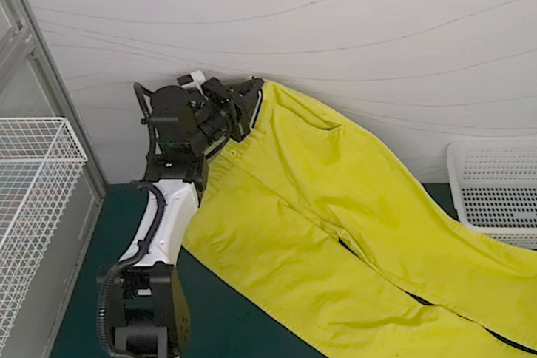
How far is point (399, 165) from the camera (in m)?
1.008
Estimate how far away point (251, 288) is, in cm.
106.6
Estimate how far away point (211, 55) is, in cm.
101.0
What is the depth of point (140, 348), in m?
0.676
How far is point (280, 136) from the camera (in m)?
0.980
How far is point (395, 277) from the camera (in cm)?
107.0
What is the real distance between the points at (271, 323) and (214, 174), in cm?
32.0
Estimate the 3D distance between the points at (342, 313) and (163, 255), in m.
0.433
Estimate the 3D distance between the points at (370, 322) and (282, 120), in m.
0.403
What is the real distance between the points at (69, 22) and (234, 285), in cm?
55.7
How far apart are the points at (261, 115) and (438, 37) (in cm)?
35.3
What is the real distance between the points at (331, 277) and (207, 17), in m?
0.530
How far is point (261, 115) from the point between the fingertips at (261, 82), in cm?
5.7
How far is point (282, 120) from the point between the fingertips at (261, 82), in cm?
7.5
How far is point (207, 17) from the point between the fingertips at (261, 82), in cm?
15.2
